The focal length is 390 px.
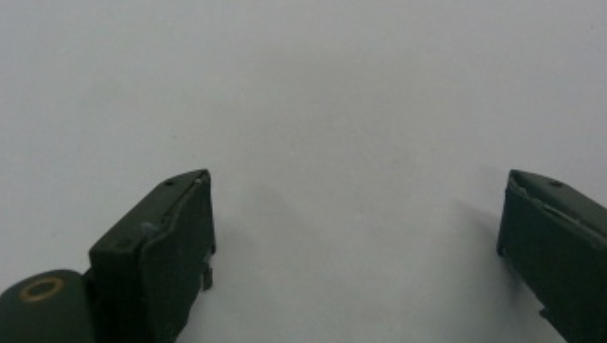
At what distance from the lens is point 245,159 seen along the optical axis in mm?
134

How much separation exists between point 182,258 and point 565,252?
7.2cm

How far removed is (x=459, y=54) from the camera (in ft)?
0.52

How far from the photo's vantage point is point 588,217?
6.7 centimetres

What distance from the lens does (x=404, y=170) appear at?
13.2 centimetres

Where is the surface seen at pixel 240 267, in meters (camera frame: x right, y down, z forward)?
(-0.019, 0.028, 0.116)

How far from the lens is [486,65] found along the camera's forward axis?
0.509ft

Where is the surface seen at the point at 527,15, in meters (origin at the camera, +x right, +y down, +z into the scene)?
(0.102, -0.071, 0.170)

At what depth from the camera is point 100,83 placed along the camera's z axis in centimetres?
14.9

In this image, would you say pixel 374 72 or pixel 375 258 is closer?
pixel 375 258

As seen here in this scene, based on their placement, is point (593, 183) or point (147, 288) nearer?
point (147, 288)

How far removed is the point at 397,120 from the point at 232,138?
0.196 feet

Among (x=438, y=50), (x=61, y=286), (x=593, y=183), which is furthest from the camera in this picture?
(x=438, y=50)

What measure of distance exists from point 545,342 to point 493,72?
0.10 m

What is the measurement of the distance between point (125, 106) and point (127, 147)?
1.8cm

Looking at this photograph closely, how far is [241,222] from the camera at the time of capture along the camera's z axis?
12.3 cm

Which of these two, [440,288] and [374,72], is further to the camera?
[374,72]

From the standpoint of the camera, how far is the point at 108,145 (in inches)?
5.36

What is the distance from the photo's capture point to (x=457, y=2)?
0.17 m

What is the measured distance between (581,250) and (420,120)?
3.28 inches

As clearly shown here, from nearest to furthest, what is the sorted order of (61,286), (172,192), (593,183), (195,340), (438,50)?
(61,286)
(172,192)
(195,340)
(593,183)
(438,50)

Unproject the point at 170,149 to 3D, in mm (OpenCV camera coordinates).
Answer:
(-45, -8, 136)

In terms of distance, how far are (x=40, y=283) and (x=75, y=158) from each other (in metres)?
0.08
